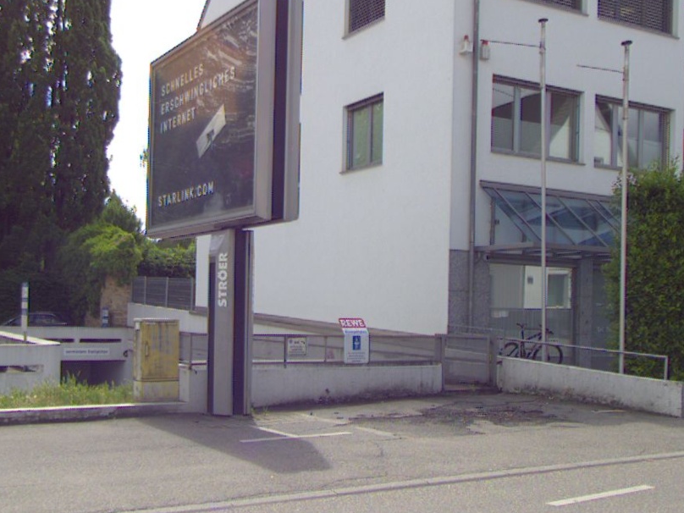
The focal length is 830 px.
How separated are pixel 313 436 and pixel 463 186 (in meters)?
9.50

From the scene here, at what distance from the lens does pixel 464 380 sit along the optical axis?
15125mm

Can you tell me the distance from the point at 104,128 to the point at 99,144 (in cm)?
87

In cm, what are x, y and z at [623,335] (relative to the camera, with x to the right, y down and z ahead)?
(490, 135, 1534)

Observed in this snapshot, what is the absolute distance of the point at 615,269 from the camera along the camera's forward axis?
13.9 m

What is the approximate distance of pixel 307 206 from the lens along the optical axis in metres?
21.8

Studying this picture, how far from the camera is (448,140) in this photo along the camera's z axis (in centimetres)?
1750

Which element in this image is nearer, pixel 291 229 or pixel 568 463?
pixel 568 463

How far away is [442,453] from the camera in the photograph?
8666 mm

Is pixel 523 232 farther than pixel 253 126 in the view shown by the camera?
Yes

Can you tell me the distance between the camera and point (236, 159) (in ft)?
36.8

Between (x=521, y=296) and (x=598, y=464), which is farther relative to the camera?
(x=521, y=296)

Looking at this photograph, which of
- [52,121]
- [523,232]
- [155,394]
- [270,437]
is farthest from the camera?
[52,121]

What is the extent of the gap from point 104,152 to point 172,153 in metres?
35.2

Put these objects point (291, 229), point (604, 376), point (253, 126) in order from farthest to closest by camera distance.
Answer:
point (291, 229) → point (604, 376) → point (253, 126)

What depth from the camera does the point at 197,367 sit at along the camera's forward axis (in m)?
11.7

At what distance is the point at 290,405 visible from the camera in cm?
1183

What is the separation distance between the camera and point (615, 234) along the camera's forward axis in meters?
13.9

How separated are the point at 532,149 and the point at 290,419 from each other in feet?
34.6

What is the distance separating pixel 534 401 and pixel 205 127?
6.22 m

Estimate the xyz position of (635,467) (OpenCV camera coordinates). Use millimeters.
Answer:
(2791, 1959, 8315)

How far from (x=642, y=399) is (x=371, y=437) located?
550 centimetres

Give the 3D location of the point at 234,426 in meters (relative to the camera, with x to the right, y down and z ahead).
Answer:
(-1.29, 1.93, 9.71)
